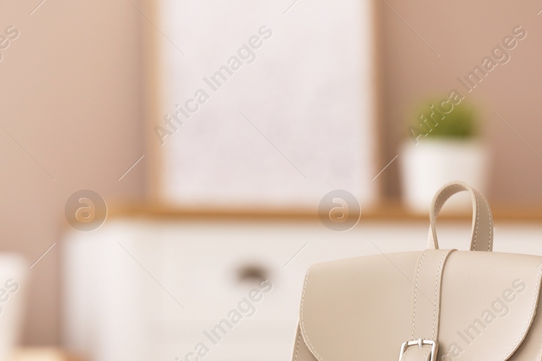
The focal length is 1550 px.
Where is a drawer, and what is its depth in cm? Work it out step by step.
Position in the image: (257, 259)
Endpoints: (163, 282), (425, 233)
Apparent size = sqrt((425 - 163)^2 + (282 - 233)^2) = 267 px
Actual size: about 39.6 cm
Depth = focal length * actual size / apparent size = 1550 * 39.6 / 267 = 229.9 cm
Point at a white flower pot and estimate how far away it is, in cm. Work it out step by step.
Position in the image: (441, 170)
Endpoints: (403, 178), (487, 160)
Apparent size = sqrt((487 - 403)^2 + (178 - 160)^2) = 86 px
Actual size: about 13.9 cm
Depth = focal length * actual size / apparent size = 1550 * 13.9 / 86 = 250.5 cm
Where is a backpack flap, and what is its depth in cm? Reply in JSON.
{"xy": [390, 309], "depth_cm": 139.5}
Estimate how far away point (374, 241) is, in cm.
231.1
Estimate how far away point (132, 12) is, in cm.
276.0
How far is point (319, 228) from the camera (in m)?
2.309
